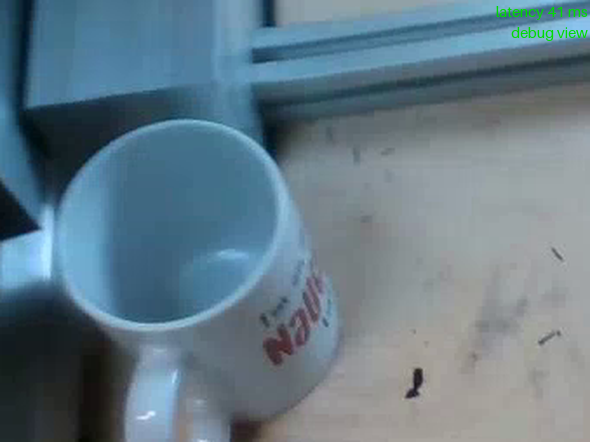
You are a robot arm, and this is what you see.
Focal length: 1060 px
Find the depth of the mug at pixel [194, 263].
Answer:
~43.1 centimetres
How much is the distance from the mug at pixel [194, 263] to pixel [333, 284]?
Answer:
~6.0 centimetres
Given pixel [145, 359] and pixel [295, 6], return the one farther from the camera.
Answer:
Pixel [295, 6]
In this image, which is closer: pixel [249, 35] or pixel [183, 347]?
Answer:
Pixel [183, 347]
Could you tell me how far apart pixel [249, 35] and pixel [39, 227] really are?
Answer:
~12.9 centimetres
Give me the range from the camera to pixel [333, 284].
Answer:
~44.8 centimetres
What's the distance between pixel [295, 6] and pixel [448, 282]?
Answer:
~17.2 centimetres
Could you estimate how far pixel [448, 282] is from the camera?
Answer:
~43.6 centimetres
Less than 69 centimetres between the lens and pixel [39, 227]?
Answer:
Yep
